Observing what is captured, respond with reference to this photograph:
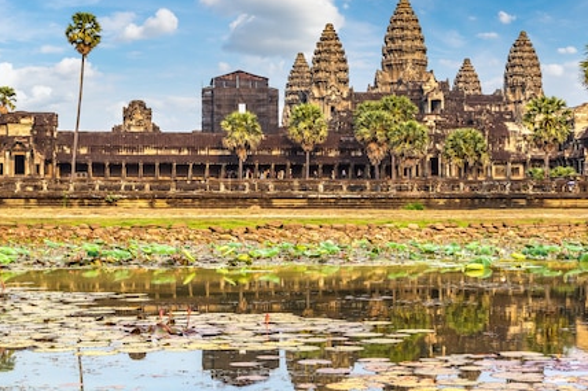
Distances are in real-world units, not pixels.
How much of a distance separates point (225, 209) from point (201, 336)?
42.5 metres

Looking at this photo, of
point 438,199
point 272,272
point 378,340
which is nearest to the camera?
point 378,340

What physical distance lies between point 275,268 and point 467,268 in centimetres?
574

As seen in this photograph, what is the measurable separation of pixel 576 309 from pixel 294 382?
9.18 metres

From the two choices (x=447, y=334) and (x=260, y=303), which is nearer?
(x=447, y=334)

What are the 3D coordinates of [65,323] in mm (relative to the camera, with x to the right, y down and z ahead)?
(-3983, 2229, 17370)

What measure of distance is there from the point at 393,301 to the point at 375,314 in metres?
2.34

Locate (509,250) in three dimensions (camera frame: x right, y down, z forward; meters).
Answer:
(8.07, 2.06, 36.73)

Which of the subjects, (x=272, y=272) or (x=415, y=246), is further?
(x=415, y=246)

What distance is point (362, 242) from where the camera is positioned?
132ft

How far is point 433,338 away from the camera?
1550cm

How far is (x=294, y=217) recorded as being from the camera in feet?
169

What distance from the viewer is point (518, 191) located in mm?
61268

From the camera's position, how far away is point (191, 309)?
19.4 metres

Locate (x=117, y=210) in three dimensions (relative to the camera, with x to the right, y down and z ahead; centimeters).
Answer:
(-1012, 87, 5711)

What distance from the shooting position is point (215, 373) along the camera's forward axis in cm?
1279

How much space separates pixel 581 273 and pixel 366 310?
1083cm

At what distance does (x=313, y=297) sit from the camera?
71.4 feet

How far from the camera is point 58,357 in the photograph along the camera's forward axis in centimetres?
1395

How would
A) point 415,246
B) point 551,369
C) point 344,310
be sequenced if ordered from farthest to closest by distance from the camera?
1. point 415,246
2. point 344,310
3. point 551,369

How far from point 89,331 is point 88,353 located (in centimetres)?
211

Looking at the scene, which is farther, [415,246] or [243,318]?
[415,246]

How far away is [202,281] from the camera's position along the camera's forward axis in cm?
2528
